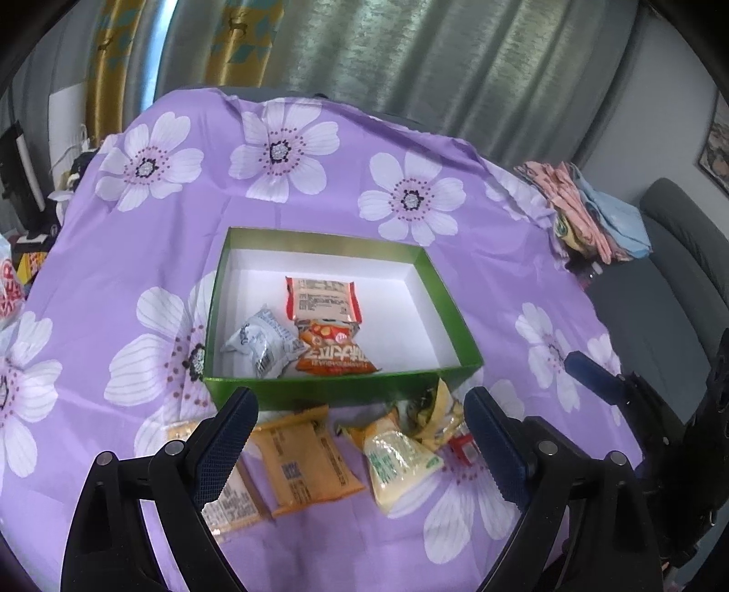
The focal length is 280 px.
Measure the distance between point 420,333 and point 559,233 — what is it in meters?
0.58

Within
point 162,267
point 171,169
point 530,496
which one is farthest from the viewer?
point 171,169

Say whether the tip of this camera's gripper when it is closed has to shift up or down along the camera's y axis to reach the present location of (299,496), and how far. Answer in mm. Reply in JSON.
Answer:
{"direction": "down", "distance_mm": 108}

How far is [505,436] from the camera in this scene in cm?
7.4

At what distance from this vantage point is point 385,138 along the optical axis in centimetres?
50.4

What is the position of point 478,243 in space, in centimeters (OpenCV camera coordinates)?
(26.7, -15.5, 59.0)

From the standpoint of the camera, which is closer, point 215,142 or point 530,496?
point 530,496

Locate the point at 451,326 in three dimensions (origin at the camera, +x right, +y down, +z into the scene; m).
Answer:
(0.110, 0.019, 0.332)

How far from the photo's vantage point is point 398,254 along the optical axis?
0.40m

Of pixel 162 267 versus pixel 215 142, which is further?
pixel 215 142

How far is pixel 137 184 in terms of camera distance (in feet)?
1.23

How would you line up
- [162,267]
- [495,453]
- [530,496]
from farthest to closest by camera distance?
[162,267] → [495,453] → [530,496]

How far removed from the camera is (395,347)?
0.35 metres

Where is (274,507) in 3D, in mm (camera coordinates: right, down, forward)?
(-74, 166, 187)

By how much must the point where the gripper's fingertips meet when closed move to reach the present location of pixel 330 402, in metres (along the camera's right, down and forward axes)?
(-0.030, 0.052, 0.125)

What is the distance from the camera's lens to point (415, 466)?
22.8 cm

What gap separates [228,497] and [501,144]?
134.8 cm

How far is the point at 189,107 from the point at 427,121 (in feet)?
2.71

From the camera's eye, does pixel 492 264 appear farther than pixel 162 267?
Yes

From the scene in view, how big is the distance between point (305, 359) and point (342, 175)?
425 mm

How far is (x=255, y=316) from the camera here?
0.854ft

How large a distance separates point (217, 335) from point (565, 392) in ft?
1.79

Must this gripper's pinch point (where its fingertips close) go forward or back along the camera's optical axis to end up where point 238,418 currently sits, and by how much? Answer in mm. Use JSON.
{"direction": "back", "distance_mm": 41}

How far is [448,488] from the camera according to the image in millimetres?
237

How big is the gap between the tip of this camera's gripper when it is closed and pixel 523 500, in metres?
0.09

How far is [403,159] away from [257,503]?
624 mm

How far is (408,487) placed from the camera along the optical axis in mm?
226
